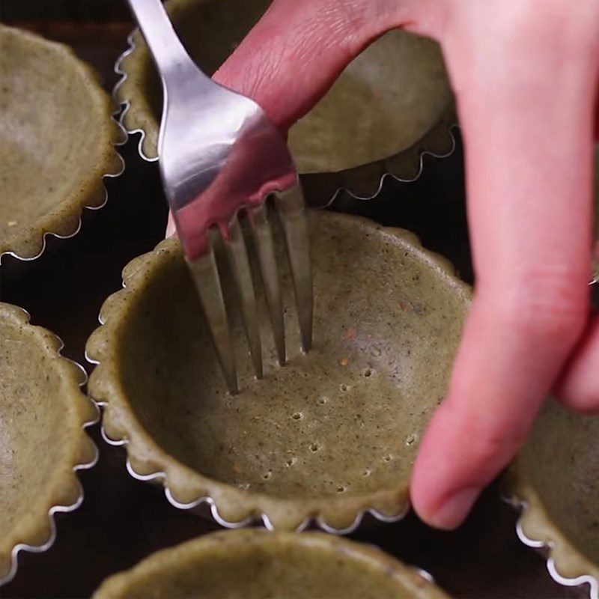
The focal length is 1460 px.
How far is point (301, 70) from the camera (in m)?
0.321
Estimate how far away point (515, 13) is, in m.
0.271
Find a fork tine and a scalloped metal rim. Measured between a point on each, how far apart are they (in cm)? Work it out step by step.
Fork tine: at (245, 291), depth ≈ 31.9 cm
Scalloped metal rim: at (337, 191), depth ≈ 35.0 cm
Difference in the image plane ≈ 3.2 cm
Depth difference = 35.0 − 31.9 = 3.1 cm
Distance = √(difference in the image plane² + depth difference²) = √(3.2² + 3.1²) = 4.5 cm
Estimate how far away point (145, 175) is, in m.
0.378
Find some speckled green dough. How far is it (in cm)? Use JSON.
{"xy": [297, 403], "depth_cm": 33.6}
